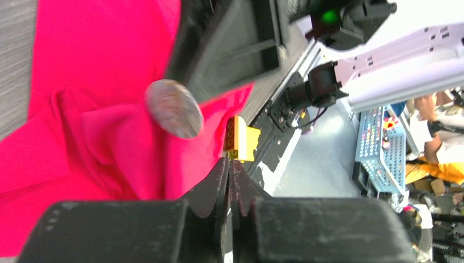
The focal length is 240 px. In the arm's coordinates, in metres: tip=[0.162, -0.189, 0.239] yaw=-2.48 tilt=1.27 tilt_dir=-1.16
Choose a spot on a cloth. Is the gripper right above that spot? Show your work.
Cloth: pixel (91, 152)
Spot straight below the gripper: (131, 184)
Offset right in the picture ~ -0.048 m
Offset up in the picture ~ 0.037 m
Picture right, in the arm's axes = (cos(yaw), sin(yaw)) = (cos(-2.48), sin(-2.48)) = (-0.789, -0.614)
Picture up, in the arm's axes = (-sin(yaw), cos(yaw)) = (0.614, -0.789)
Move = offset right * picture right + offset up * picture up = -0.048 * (-0.789, -0.614) + 0.037 * (0.614, -0.789) = (0.061, 0.000) m
Target = tip + move = (0.162, -0.189) + (0.061, 0.000) = (0.223, -0.189) m
Length of the move = sqrt(0.061**2 + 0.000**2) = 0.061 m
Lined up (within 0.02 m)? 0.061 >= 0.02, so no
